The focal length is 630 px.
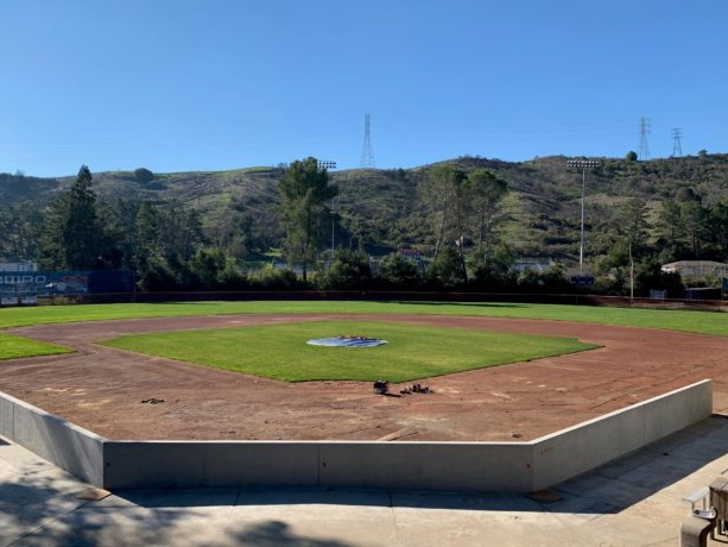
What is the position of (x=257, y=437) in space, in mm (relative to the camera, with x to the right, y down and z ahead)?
(-2287, 3492, 13359)

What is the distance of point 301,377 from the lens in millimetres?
20126

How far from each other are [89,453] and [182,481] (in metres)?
1.61

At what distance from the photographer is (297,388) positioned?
18.5 m

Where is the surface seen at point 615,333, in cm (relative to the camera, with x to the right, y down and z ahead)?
(1461, 349, 3686)

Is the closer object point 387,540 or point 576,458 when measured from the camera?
point 387,540

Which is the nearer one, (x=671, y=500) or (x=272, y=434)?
(x=671, y=500)

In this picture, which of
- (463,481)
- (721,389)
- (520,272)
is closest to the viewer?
(463,481)

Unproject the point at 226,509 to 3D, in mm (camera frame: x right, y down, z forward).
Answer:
(-2003, 3426, 9068)

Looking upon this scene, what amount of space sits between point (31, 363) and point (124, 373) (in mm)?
4888

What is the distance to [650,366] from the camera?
79.2 ft

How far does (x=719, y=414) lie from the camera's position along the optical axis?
16286mm

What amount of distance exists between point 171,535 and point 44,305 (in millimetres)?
61241

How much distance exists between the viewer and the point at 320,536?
26.9 ft

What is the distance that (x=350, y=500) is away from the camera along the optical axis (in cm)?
949

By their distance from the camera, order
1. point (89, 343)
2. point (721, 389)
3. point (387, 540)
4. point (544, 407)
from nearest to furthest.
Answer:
point (387, 540), point (544, 407), point (721, 389), point (89, 343)

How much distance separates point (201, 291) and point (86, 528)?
2625 inches

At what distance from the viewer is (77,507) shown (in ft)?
29.8

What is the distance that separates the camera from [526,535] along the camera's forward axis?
8433mm

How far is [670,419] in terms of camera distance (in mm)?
14077

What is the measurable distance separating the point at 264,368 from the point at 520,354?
36.0 ft

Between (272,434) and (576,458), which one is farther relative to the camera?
(272,434)

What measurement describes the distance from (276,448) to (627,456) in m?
6.94
